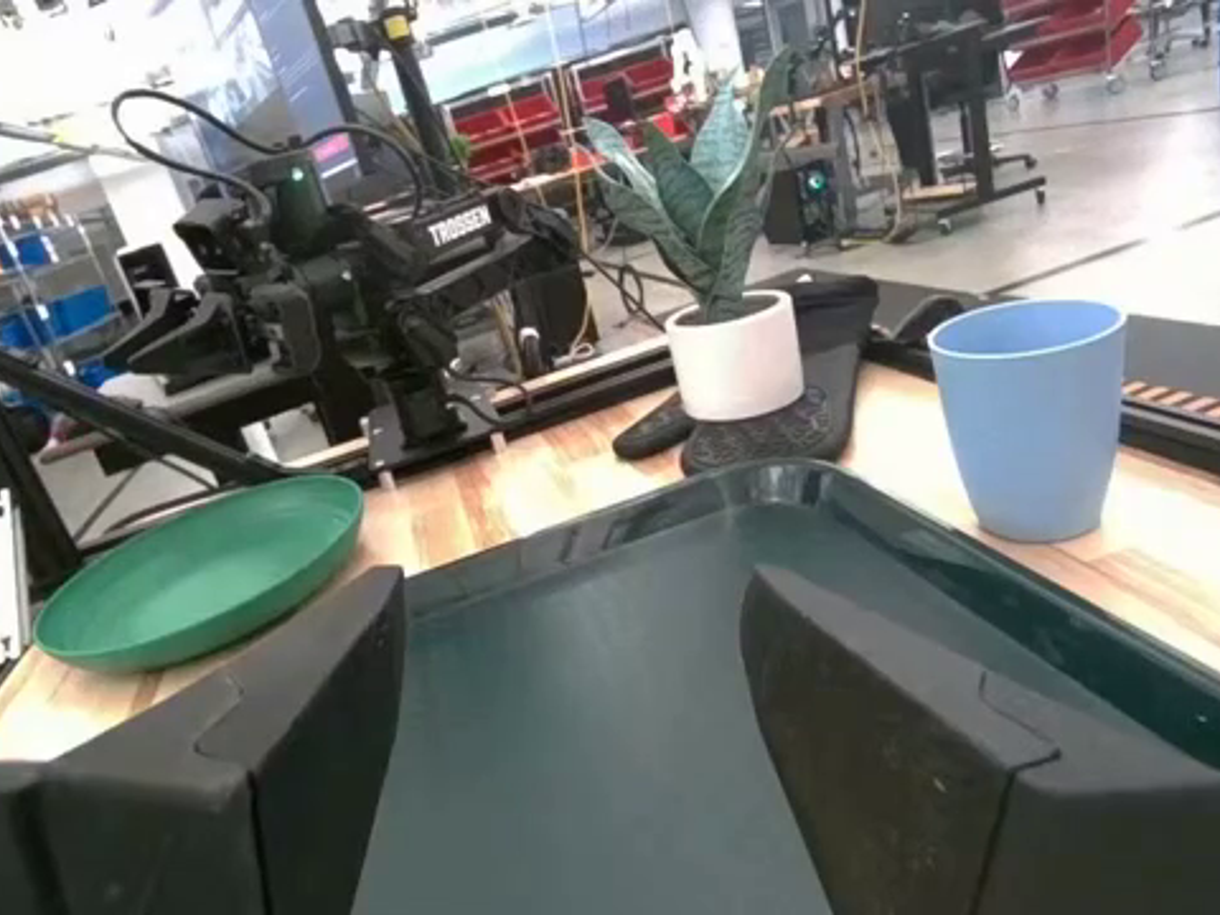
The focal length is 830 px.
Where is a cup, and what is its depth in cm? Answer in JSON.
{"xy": [1017, 428], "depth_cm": 38.9}
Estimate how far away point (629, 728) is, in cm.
38.1
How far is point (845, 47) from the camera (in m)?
4.793
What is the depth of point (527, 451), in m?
0.799
